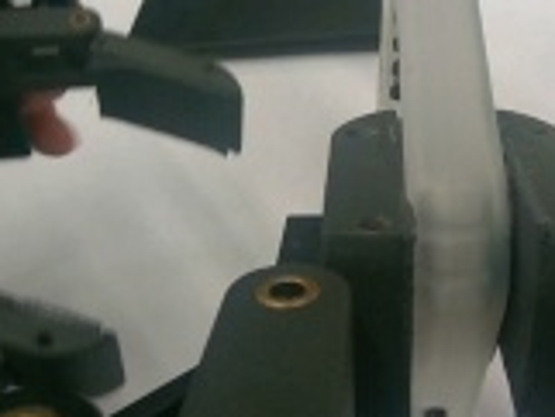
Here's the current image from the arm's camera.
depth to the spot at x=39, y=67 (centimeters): 19.3
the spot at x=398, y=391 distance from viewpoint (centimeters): 8.3
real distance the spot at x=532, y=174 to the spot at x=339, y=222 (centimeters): 2.7
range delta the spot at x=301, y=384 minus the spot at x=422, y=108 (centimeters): -3.5
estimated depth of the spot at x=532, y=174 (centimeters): 9.0
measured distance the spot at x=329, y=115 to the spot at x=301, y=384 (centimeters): 25.0
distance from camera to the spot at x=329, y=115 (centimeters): 30.7
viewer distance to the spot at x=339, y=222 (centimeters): 8.2
